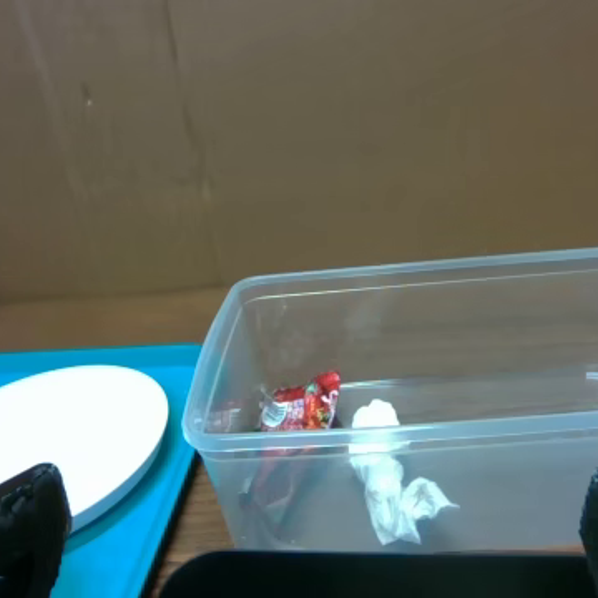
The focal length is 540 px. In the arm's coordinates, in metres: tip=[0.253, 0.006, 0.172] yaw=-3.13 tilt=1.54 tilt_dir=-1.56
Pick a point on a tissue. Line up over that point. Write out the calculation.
Tissue: at (399, 505)
Going straight down, the gripper lands: below the image
Error right in the image: about 0.026 m
Error up in the image: about 0.133 m
Image right, in the arm's axes = (cos(yaw), sin(yaw)) = (cos(-3.13), sin(-3.13)) = (-1.000, -0.012)
Image up, in the arm's axes = (-sin(yaw), cos(yaw)) = (0.012, -1.000)
Move = error right * image right + error up * image up = 0.026 * (-1.000, -0.012) + 0.133 * (0.012, -1.000) = (-0.024, -0.133) m
Goal = tip + move = (0.253, 0.006) + (-0.024, -0.133) = (0.229, -0.127) m
Length of the move = sqrt((-0.024)^2 + (-0.133)^2) = 0.135 m
Lined up to begin with (within 0.02 m)? 0.135 >= 0.02, so no
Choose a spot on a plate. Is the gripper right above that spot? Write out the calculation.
Plate: at (78, 417)
Going straight down, the gripper lands: below the image
Error right in the image: about -0.212 m
Error up in the image: about 0.267 m
Image right, in the arm's axes = (cos(yaw), sin(yaw)) = (cos(-3.13), sin(-3.13)) = (-1.000, -0.012)
Image up, in the arm's axes = (-sin(yaw), cos(yaw)) = (0.012, -1.000)
Move = error right * image right + error up * image up = -0.212 * (-1.000, -0.012) + 0.267 * (0.012, -1.000) = (0.215, -0.264) m
Goal = tip + move = (0.253, 0.006) + (0.215, -0.264) = (0.468, -0.258) m
Length of the move = sqrt(0.215^2 + (-0.264)^2) = 0.340 m
Lined up (within 0.02 m)? 0.340 >= 0.02, so no
